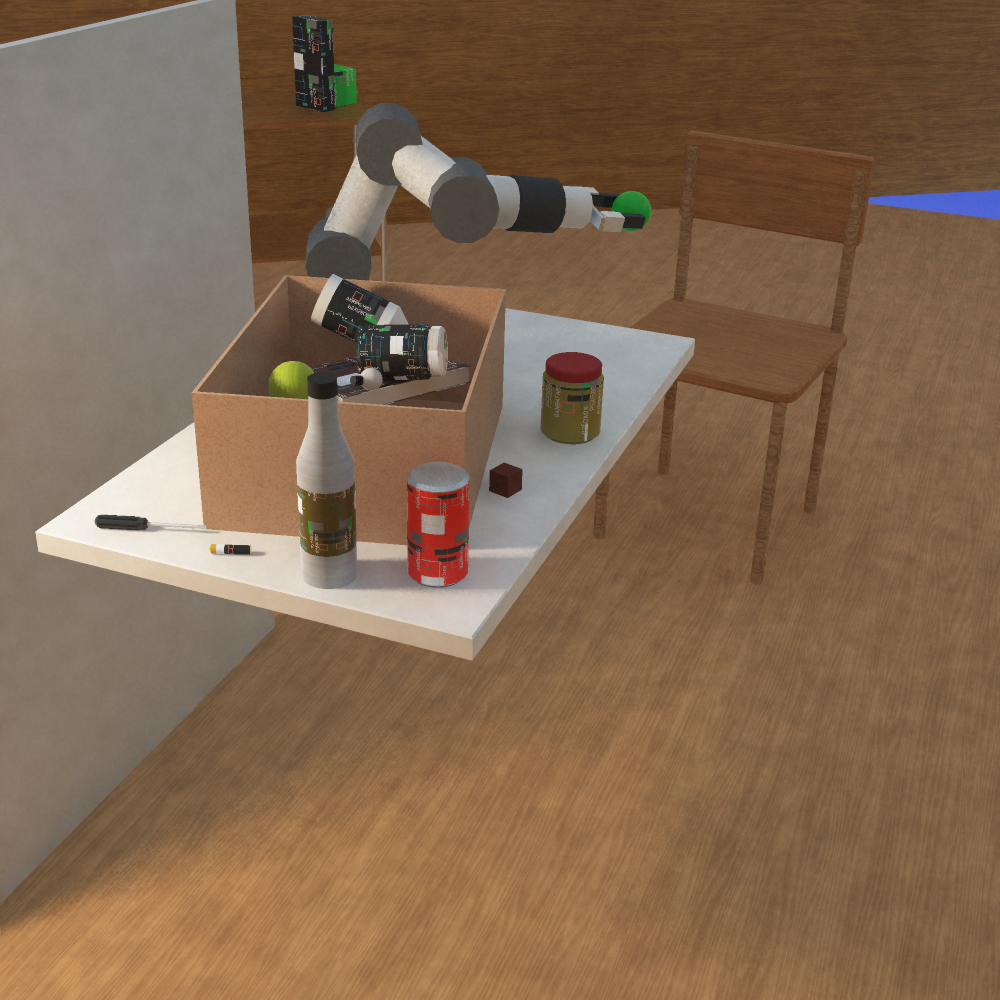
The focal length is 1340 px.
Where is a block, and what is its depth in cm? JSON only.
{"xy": [505, 480], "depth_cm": 161.6}
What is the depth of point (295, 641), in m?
2.69
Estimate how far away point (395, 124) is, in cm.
178.2
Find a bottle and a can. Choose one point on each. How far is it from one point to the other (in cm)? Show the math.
Bottle: at (352, 309), depth ≈ 171.5 cm
Can: at (438, 524), depth ≈ 140.0 cm
Difference across the image ≈ 29.6 cm
Depth difference = 171.5 - 140.0 = 31.5 cm
Total distance = √(difference across the image² + depth difference²) = √(29.6² + 31.5²) = 43.2 cm
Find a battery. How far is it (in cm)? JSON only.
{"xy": [230, 549], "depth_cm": 148.5}
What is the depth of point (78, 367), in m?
1.97
